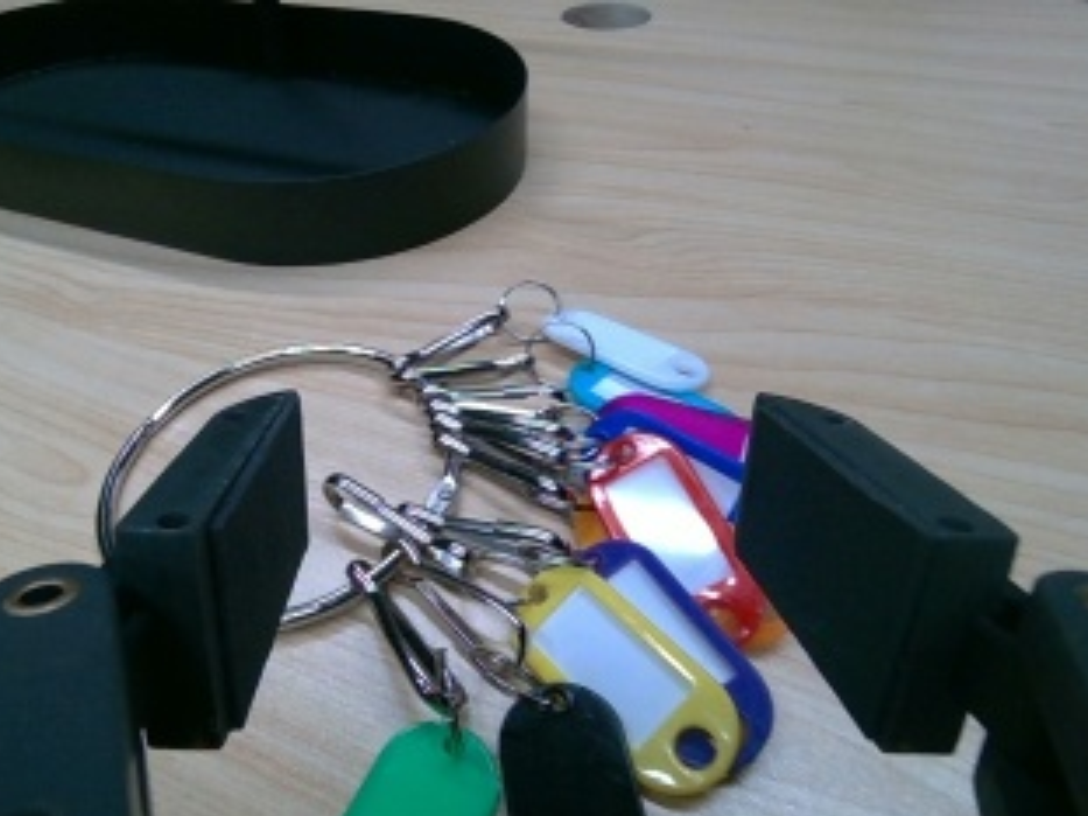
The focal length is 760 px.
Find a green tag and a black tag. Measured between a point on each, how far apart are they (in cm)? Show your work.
Green tag: pixel (428, 793), depth ≈ 12.4 cm
Black tag: pixel (571, 796), depth ≈ 12.1 cm
Difference across the image ≈ 2.3 cm
Depth difference = 12.4 - 12.1 = 0.3 cm
Distance = sqrt(difference across the image^2 + depth difference^2) = sqrt(2.3^2 + 0.3^2) = 2.3 cm
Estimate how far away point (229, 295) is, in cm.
23.8
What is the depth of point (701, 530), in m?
0.148
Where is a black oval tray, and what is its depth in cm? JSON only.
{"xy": [285, 134], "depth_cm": 32.0}
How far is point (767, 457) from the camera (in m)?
0.096
